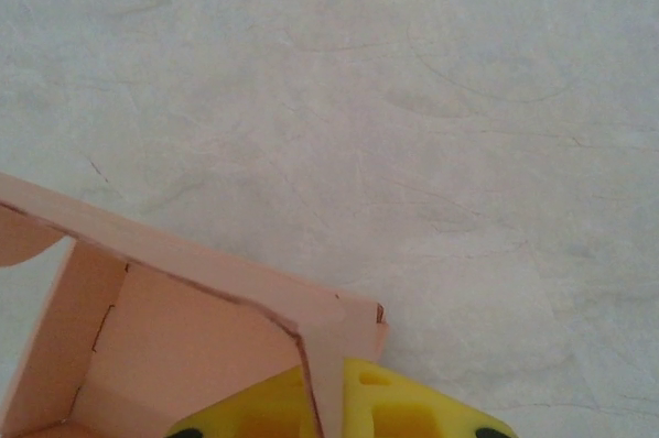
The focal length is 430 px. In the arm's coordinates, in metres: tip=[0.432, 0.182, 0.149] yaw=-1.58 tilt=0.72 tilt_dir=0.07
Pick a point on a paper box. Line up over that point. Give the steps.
Paper box: at (157, 325)
Going straight down, the gripper lands at: (354, 355)
Error right in the picture ≈ -0.103 m
Error up in the picture ≈ 0.015 m
Picture right, in the arm's axes = (cos(yaw), sin(yaw)) = (cos(-1.58), sin(-1.58)) = (-0.009, -1.000)
Picture up, in the arm's axes = (-sin(yaw), cos(yaw)) = (1.000, -0.009)
Move = error right × picture right + error up × picture up = -0.103 × (-0.009, -1.000) + 0.015 × (1.000, -0.009) = (0.016, 0.103) m
Goal = tip + move = (0.432, 0.182) + (0.016, 0.103) = (0.448, 0.285) m
Distance to move = √(0.016² + 0.103²) = 0.104 m
Already lined up (within 0.02 m)? 0.104 ≥ 0.02, so no
